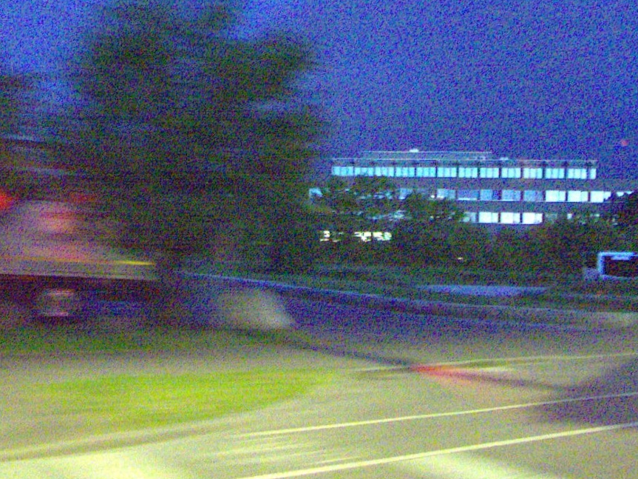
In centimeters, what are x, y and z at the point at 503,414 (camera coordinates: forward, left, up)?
(889, -213, -199)

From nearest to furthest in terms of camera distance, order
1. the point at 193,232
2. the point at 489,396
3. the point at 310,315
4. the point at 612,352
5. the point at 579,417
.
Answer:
the point at 579,417 < the point at 489,396 < the point at 193,232 < the point at 612,352 < the point at 310,315

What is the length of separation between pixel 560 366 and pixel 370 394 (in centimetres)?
501

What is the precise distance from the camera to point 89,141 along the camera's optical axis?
11.8m

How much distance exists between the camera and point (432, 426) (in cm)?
811

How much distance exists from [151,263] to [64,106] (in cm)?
339

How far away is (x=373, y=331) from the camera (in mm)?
17808

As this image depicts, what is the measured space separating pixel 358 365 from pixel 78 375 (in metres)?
4.72

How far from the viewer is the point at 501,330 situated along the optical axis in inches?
750

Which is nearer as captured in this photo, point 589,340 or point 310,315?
point 589,340

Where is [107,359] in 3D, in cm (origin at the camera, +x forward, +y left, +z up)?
(1156, 348, -189)

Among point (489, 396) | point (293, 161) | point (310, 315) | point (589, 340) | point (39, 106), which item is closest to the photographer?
point (489, 396)

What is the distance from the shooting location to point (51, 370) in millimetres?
10193

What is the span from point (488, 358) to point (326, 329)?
5095 millimetres

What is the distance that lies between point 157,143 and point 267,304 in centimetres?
416

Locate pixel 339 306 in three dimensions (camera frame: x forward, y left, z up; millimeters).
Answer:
(26649, -684, -2354)

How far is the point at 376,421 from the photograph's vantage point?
8224mm

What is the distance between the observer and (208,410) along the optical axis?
778 cm

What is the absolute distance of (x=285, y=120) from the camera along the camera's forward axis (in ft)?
44.3

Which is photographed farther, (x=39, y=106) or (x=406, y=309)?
(x=406, y=309)

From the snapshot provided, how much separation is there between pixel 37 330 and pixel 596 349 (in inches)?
464

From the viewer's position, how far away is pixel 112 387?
867cm

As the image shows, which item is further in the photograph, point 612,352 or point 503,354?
point 612,352
